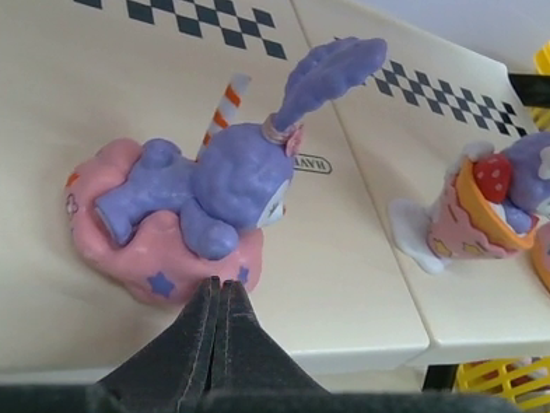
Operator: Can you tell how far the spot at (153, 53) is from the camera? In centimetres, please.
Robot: 23.1 centimetres
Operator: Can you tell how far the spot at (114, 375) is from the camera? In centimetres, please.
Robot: 8.3 centimetres
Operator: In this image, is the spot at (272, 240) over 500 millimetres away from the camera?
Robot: no
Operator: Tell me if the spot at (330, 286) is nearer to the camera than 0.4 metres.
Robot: yes
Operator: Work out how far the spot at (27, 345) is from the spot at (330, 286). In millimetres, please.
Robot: 112 millimetres
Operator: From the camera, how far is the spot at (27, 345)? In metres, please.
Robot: 0.133 metres
